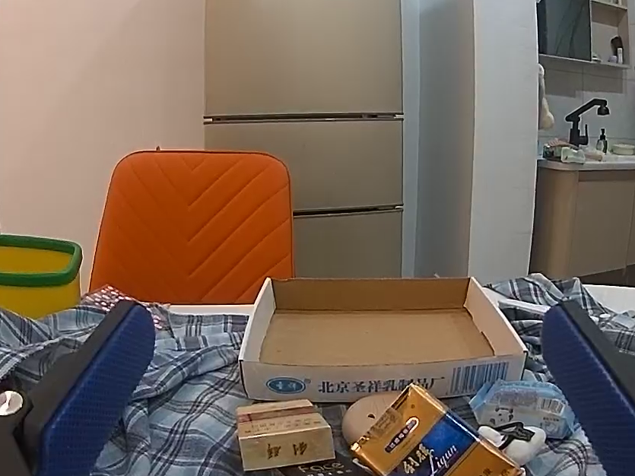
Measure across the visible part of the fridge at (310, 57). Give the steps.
Actual span ≈ 51.5 cm
Opposite edges: (205, 57), (401, 57)
Apparent span = 401 − 205 = 196 px
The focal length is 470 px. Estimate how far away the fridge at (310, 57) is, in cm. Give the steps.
Depth = focal length × actual span / apparent span = 470 × 51.5 / 196 = 123.5 cm
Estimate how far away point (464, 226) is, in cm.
146.3
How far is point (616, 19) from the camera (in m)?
1.950
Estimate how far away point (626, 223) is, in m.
1.553
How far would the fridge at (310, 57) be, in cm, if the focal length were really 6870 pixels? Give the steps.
Depth = focal length × actual span / apparent span = 6870 × 51.5 / 196 = 1805.1 cm
